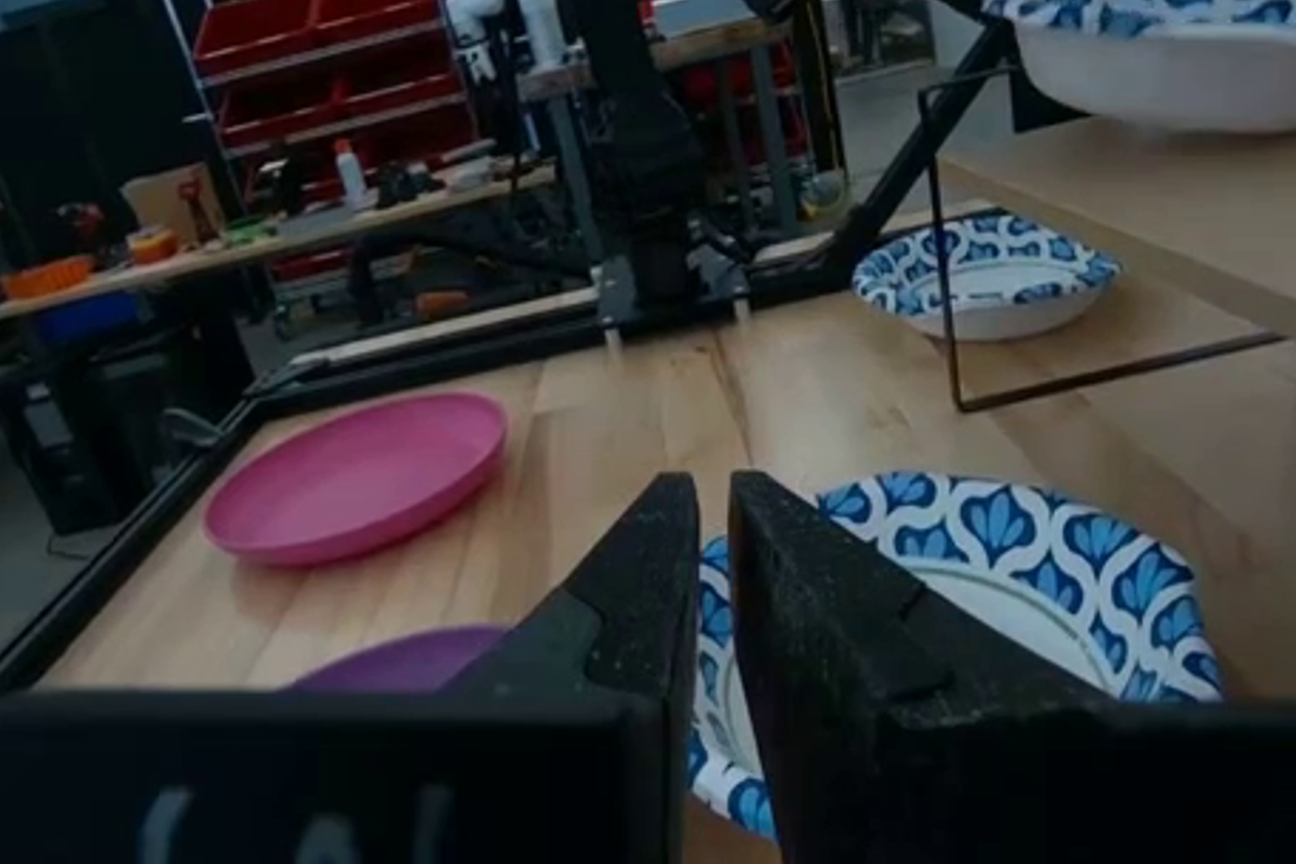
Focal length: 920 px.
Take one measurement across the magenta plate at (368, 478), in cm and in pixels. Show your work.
Physical span: about 18.6 cm
Edges: (208, 533), (504, 434)
Span in pixels = sqrt((504 - 208)^2 + (533 - 434)^2) = 312 px
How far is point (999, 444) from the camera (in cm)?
47.8
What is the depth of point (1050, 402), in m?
0.507
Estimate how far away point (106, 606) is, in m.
0.539
